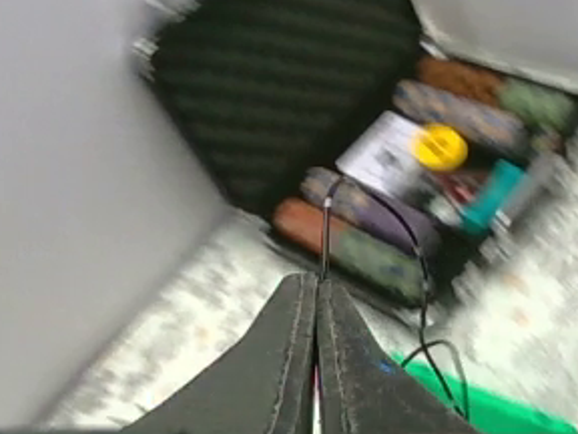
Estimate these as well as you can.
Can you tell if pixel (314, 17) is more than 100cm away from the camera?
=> nope
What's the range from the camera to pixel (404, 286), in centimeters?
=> 66.2cm
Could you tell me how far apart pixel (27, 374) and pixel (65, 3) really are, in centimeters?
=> 32.7cm
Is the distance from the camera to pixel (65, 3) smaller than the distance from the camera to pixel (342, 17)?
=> yep
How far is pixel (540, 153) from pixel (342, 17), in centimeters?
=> 24.5cm
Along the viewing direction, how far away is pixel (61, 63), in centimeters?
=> 64.6cm
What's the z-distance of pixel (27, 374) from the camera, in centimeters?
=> 71.6cm
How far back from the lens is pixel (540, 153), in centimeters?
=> 71.6cm
